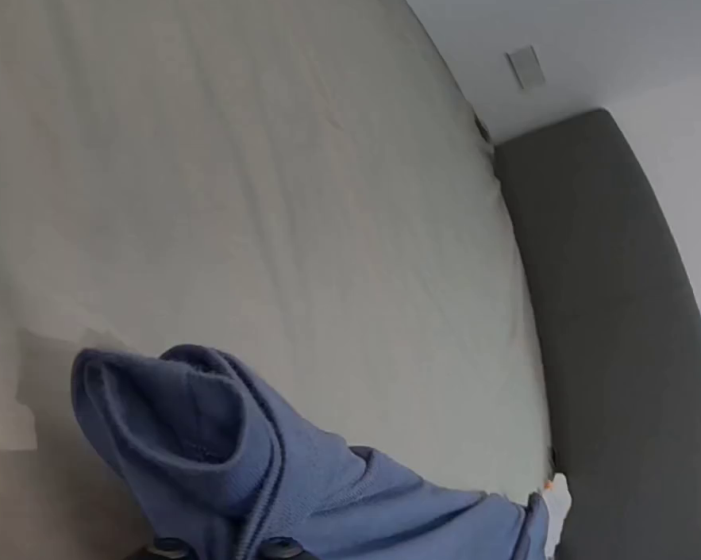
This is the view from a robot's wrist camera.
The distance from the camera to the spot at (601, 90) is 1.5 meters.
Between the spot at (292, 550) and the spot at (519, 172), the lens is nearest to the spot at (292, 550).
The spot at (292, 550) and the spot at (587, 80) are 1.8 meters apart.
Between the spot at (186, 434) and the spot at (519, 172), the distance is 1.7 meters.
